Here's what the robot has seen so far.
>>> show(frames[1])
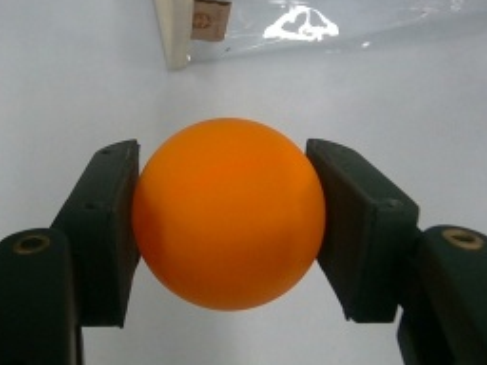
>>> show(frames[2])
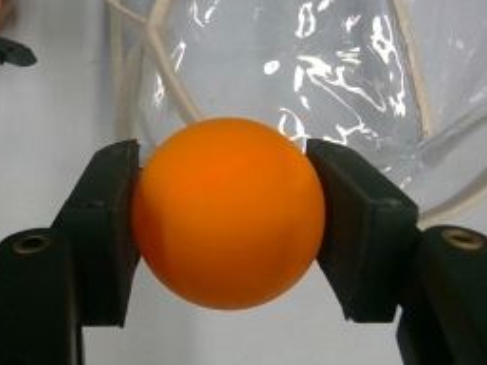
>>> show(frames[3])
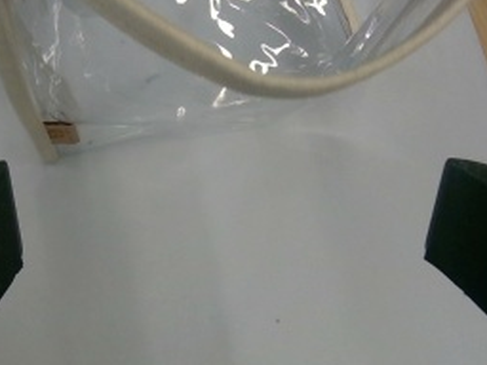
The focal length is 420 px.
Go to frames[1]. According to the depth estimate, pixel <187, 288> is 90mm from the camera.
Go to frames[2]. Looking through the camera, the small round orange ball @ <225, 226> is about 85mm away.
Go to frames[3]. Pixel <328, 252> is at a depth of 300mm.
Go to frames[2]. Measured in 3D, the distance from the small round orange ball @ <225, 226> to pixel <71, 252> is 31mm.
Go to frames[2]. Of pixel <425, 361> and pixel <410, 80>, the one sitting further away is pixel <410, 80>.
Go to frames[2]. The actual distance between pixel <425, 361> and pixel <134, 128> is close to 176mm.
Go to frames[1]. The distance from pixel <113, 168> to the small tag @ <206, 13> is 125mm.
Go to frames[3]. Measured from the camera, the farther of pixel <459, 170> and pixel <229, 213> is pixel <229, 213>.
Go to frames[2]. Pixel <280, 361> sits 319mm from the camera.
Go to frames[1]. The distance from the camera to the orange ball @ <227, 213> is 86mm.
